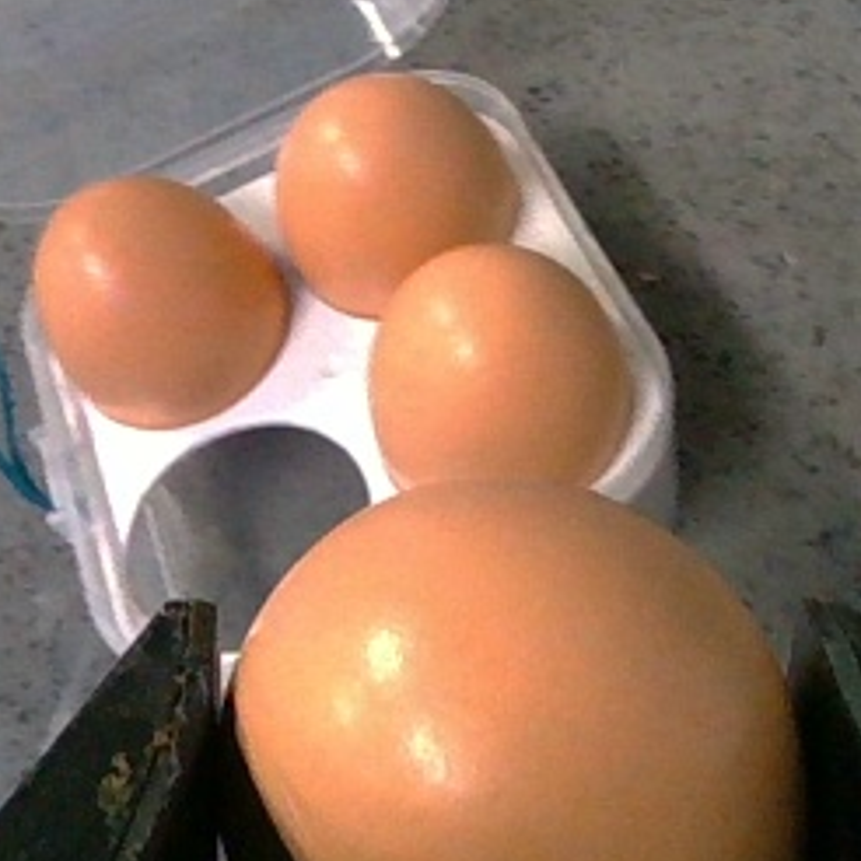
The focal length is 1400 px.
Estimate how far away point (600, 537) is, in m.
0.093
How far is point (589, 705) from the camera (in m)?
0.083
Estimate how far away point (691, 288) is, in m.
0.269
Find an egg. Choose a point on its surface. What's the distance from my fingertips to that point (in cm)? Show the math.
Where the fingertips would meet: at (473, 651), depth ≈ 10.0 cm
Egg: at (512, 820), depth ≈ 8.1 cm
Forward = object depth - fingertip depth = 8.1 - 10.0 = -1.9 cm
Right of the fingertips ≈ 0.1 cm
Down from the fingertips ≈ 0.6 cm
Straight-line distance = √(forward² + right² + down²) = √((-1.9)² + 0.1² + 0.6²) = 2.0 cm
